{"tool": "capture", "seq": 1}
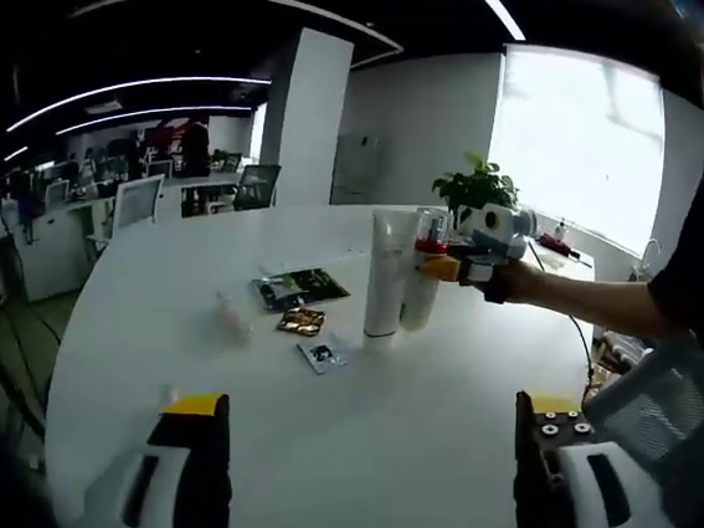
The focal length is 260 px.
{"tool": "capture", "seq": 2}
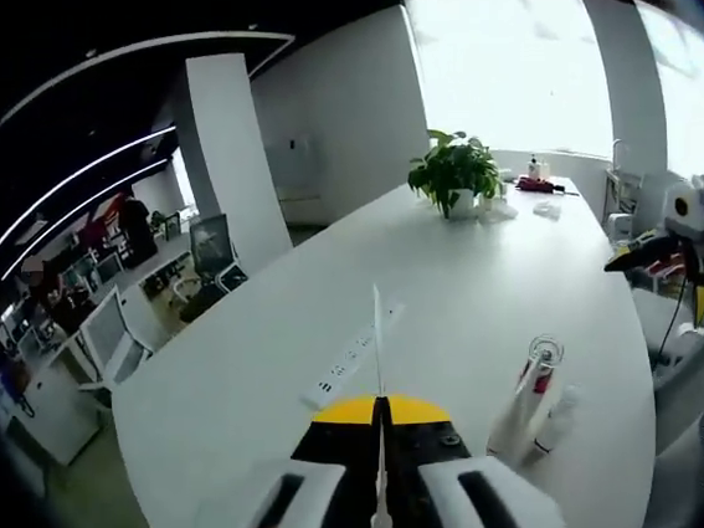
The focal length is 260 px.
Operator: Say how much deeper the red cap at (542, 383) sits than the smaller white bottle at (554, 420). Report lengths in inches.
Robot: 1.2 in
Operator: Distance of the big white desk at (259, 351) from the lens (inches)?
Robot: 22.0 in
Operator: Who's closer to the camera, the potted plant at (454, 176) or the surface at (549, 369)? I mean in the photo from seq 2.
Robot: The surface at (549, 369)
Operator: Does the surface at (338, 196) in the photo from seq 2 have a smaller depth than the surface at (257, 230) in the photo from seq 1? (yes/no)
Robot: No
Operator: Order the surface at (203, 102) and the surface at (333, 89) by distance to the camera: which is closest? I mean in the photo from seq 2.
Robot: The surface at (203, 102)
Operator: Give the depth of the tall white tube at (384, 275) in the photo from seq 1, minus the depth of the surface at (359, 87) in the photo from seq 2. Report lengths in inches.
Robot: -80.1 in
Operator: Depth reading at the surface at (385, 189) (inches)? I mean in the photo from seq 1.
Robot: 130.0 in
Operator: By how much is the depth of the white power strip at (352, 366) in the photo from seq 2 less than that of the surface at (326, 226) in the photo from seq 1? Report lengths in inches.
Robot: 17.0 in
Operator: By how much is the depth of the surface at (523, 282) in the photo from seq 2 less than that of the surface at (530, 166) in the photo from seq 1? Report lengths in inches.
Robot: 54.5 in
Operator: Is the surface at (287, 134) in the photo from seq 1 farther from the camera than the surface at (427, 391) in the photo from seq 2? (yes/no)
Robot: Yes
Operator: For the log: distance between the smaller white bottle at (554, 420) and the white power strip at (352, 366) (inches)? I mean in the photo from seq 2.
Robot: 14.1 in
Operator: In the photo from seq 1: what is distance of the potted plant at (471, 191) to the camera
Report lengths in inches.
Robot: 37.6 in
